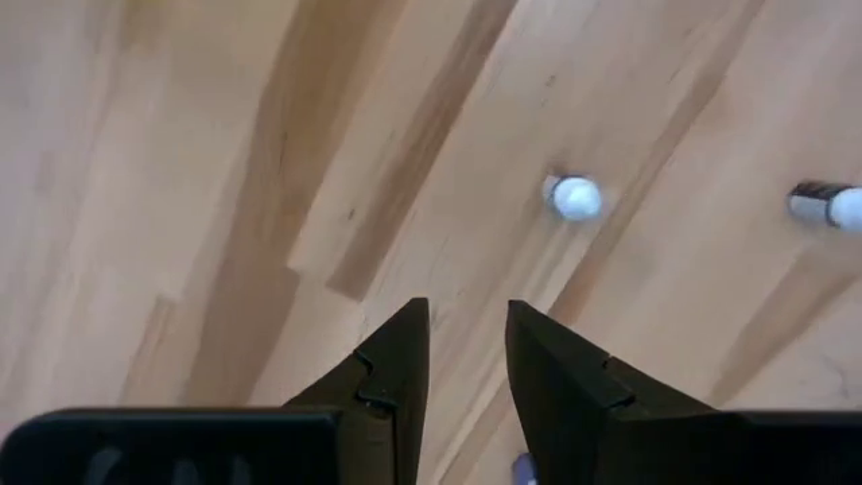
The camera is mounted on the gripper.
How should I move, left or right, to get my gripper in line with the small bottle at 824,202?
right
